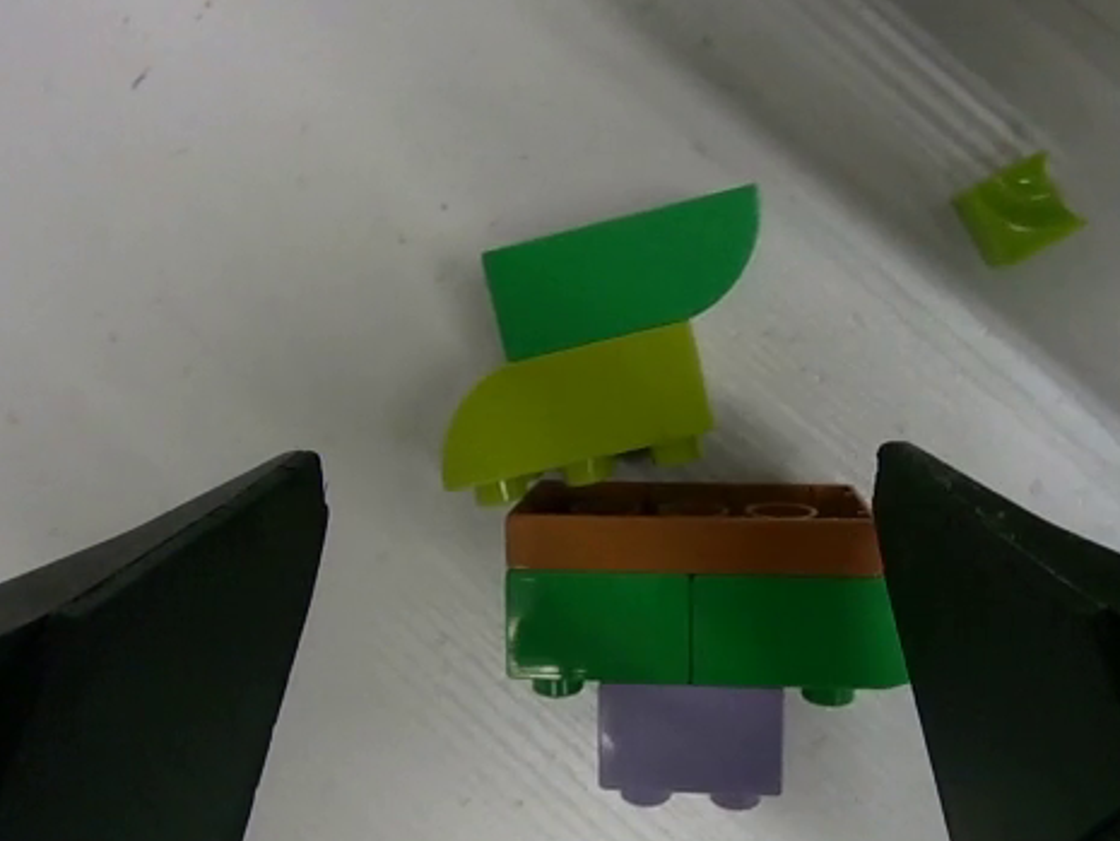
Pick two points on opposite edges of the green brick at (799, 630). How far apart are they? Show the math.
Actual size ~ 1.8 cm
Edge pixels: (799, 577), (799, 685)
Size in the image = 685 - 577 = 108 px
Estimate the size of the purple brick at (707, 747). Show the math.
Actual size ~ 3.0 cm
Edge pixels: (600, 747), (781, 747)
Size in the image = 781 - 600 = 181 px
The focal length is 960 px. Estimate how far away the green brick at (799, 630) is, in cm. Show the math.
Distance = focal length * actual size / size in the image = 960 * 1.8 / 108 = 16.0 cm
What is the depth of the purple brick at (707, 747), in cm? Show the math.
Distance = focal length * actual size / size in the image = 960 * 3.0 / 181 = 15.9 cm
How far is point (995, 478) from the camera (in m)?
0.185
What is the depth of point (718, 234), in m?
0.156
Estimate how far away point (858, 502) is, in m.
0.180
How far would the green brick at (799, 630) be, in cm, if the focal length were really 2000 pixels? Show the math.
Distance = focal length * actual size / size in the image = 2000 * 1.8 / 108 = 33.3 cm
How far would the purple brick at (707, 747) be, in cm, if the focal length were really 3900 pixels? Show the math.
Distance = focal length * actual size / size in the image = 3900 * 3.0 / 181 = 64.6 cm
